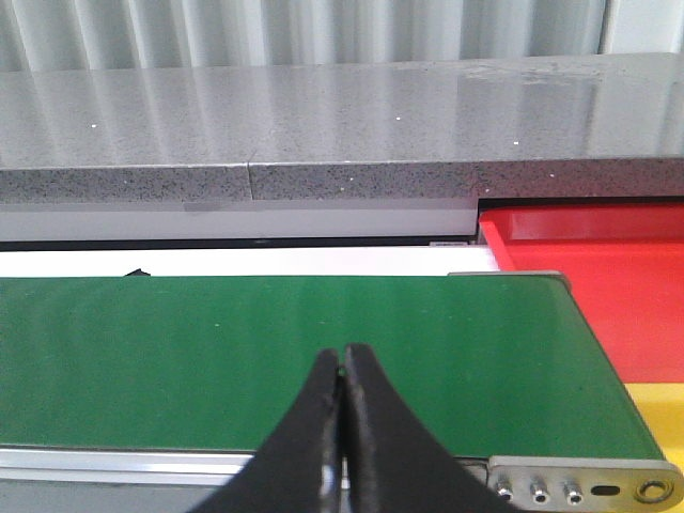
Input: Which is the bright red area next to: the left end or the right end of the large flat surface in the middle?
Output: the right end
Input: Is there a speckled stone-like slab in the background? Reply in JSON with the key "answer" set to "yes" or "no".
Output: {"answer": "yes"}
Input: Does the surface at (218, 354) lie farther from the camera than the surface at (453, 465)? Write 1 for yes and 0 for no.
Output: 1
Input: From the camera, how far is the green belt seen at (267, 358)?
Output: The depth is 11.4 in.
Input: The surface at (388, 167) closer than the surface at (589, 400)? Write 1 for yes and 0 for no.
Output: 0
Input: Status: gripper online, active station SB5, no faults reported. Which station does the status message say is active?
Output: The active station is SB5.
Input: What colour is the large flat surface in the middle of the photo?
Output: dark green
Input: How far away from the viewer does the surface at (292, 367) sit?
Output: I'd say 11.1 in.
